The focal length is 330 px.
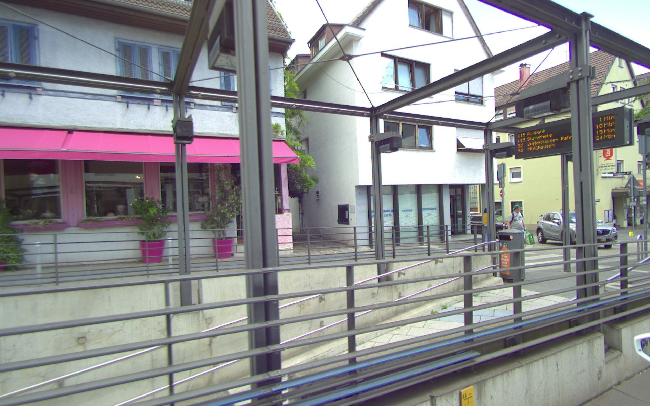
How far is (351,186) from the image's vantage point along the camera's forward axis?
13.8 metres

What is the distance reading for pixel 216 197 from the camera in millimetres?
10932

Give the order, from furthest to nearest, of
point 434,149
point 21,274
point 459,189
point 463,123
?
point 459,189 > point 434,149 > point 21,274 > point 463,123

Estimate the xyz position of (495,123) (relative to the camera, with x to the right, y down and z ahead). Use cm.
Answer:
(342, -161, 680)

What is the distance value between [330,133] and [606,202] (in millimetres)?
22964

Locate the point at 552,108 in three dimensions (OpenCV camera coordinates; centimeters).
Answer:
(212, -88, 314)

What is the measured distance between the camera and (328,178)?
51.3 ft

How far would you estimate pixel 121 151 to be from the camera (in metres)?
8.53

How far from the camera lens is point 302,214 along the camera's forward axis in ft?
61.8

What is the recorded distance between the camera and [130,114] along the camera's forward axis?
981 cm

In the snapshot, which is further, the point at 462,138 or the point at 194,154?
the point at 462,138

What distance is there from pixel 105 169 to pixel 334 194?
9106mm

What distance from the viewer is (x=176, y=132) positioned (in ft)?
11.8

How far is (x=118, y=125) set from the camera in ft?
31.7

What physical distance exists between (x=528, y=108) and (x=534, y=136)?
3.34 m

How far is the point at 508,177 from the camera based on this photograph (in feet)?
95.7

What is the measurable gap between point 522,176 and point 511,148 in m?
25.0

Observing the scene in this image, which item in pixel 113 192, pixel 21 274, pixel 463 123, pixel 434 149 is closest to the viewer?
pixel 463 123

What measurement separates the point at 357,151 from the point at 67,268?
9.94m

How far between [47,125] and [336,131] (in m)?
9.95

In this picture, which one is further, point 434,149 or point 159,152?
point 434,149

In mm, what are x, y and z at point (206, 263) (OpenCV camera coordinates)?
(-3354, 1539, 9256)

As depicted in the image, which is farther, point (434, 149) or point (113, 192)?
point (434, 149)
